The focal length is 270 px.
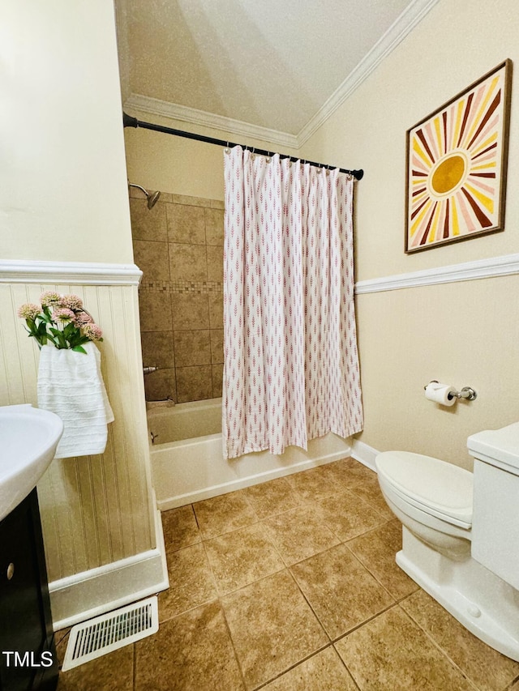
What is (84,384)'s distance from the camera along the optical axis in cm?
81

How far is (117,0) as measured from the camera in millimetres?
1266

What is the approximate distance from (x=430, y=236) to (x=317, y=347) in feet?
2.74

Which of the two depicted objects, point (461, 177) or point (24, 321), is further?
point (461, 177)

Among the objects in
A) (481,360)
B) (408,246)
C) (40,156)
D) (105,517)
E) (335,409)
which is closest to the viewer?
(40,156)

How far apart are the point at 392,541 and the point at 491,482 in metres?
0.73

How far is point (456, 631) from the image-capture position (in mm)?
895

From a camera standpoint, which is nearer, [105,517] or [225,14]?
[105,517]

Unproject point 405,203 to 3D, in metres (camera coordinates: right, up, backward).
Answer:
(0.80, 0.78, -1.50)

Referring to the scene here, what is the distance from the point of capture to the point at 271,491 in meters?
1.62

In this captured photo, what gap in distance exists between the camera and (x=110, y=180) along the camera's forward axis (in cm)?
91

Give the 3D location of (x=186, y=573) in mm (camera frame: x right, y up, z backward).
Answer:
(-298, -940, -1115)

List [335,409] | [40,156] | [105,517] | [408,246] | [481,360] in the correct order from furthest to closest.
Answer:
[335,409], [408,246], [481,360], [105,517], [40,156]

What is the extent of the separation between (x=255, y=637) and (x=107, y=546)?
23.6 inches

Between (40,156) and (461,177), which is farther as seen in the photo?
(461,177)

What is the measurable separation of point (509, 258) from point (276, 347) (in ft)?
3.61

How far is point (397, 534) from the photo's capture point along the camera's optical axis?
128 cm

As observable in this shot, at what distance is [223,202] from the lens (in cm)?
228

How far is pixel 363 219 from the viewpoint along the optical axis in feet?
5.82

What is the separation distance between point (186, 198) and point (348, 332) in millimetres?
1608

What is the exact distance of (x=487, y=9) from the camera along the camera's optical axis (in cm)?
110

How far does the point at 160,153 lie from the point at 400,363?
2.23m

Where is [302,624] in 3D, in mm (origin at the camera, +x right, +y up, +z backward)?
(144, -949, -921)
